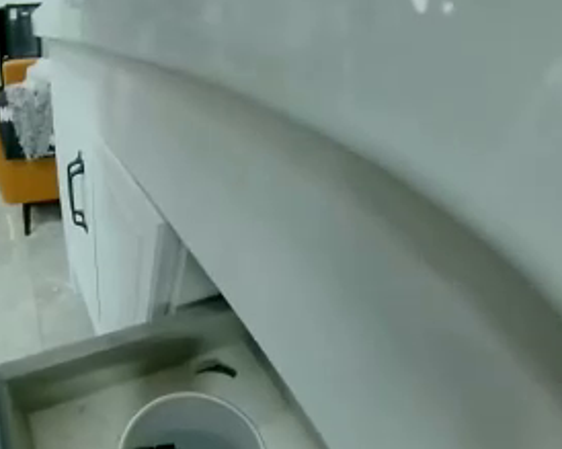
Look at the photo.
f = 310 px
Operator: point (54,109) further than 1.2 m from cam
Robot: no
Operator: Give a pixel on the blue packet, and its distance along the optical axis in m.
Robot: I'd need a view that shows the blue packet, and this one doesn't.
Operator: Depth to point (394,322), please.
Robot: 0.083 m
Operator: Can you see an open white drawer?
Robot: yes
